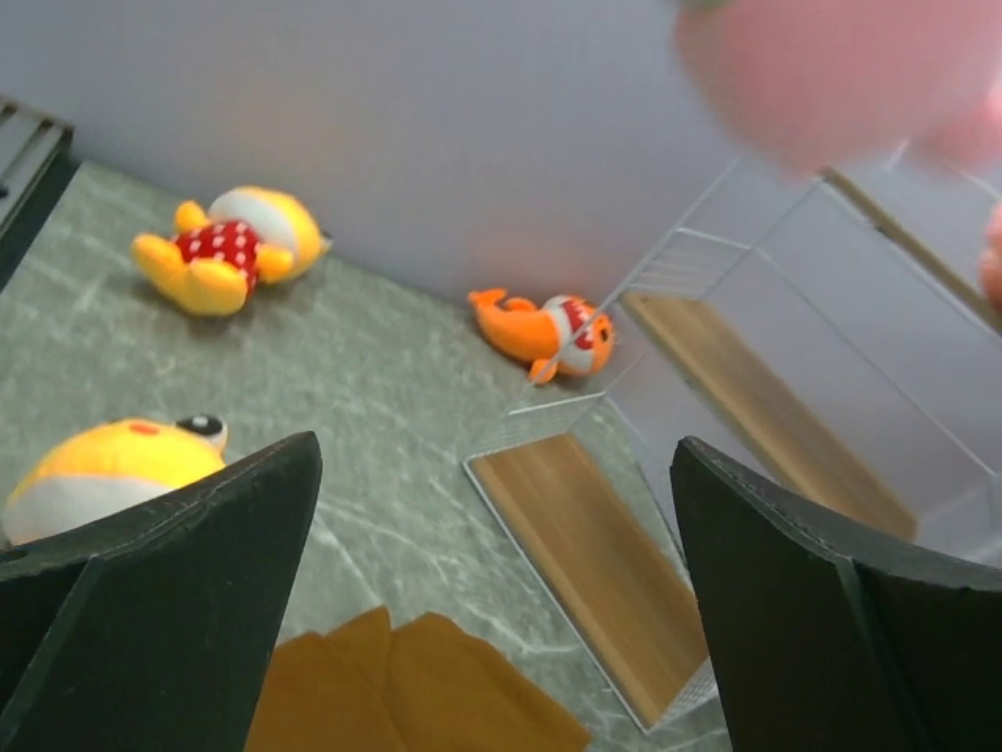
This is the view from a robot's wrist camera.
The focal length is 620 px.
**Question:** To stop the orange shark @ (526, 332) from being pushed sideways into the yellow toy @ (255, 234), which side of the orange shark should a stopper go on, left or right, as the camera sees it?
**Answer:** left

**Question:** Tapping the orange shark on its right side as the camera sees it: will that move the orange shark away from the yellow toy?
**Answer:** no

